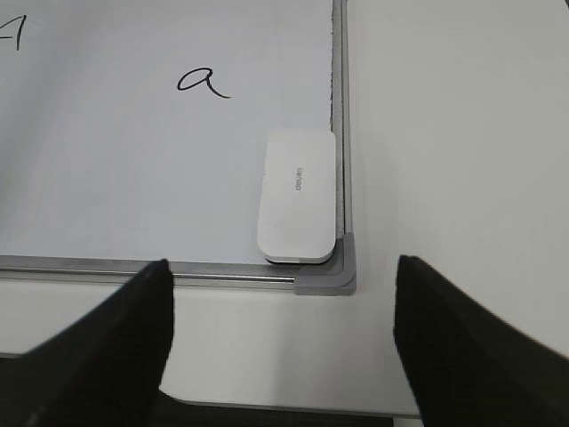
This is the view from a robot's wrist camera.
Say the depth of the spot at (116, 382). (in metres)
around 0.082 m
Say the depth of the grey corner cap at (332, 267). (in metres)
around 0.331 m
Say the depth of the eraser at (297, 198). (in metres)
around 0.356 m
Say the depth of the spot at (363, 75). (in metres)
around 0.469 m
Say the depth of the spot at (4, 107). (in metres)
around 0.476 m
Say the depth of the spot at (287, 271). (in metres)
around 0.334 m
